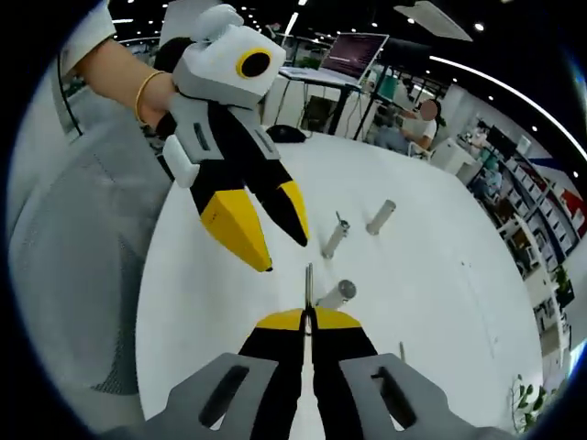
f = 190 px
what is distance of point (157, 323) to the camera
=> 5.5 inches
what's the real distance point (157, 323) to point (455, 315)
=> 17.3 inches
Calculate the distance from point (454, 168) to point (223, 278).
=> 148.8 inches
